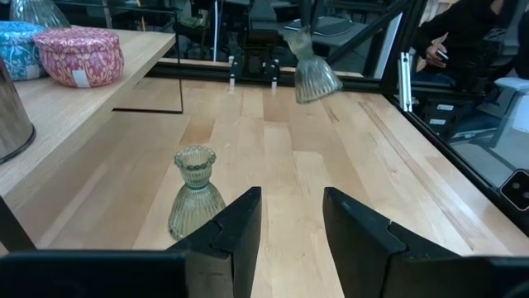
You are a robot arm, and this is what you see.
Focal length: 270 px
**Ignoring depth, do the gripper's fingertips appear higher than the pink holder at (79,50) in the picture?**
no

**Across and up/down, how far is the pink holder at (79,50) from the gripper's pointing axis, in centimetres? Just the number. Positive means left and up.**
+16.5, +5.9

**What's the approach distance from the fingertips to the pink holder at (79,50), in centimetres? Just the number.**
13.6

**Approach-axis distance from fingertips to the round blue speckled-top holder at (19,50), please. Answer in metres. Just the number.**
0.141

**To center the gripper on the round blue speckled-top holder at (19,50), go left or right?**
left

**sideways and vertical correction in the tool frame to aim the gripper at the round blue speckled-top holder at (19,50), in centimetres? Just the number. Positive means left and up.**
+21.9, +5.9

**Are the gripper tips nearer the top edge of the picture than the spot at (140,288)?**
yes

